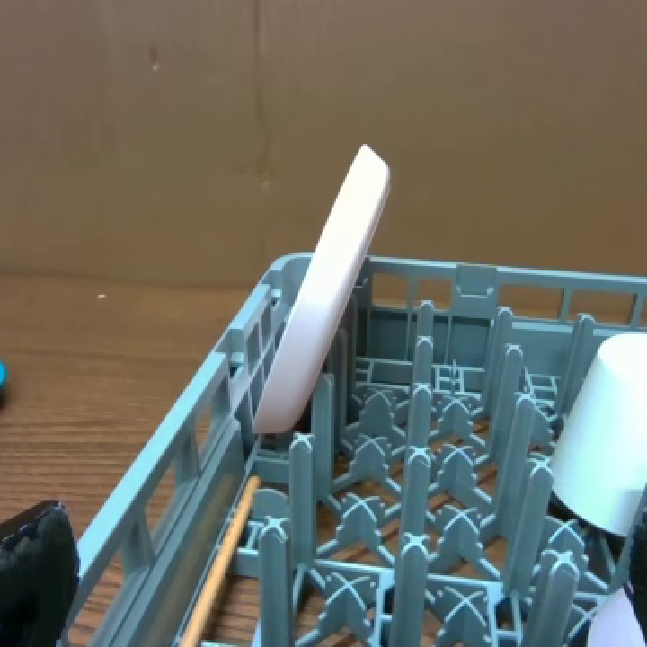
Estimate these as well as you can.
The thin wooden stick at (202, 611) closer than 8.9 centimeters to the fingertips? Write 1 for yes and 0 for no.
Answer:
0
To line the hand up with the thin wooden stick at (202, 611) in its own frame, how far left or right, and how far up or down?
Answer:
left 6.7 centimeters, then down 15.5 centimeters
